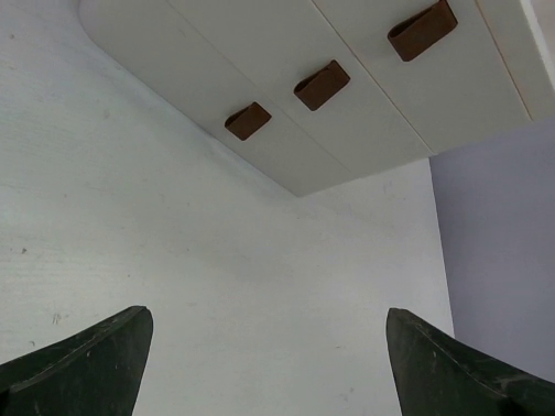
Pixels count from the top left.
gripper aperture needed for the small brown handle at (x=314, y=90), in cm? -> The span of the small brown handle at (x=314, y=90) from edge to edge is 2.1 cm.
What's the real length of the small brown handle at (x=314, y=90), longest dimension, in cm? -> The estimate for the length of the small brown handle at (x=314, y=90) is 3.6 cm.
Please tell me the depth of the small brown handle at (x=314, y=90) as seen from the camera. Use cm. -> The range from the camera to the small brown handle at (x=314, y=90) is 30.9 cm.
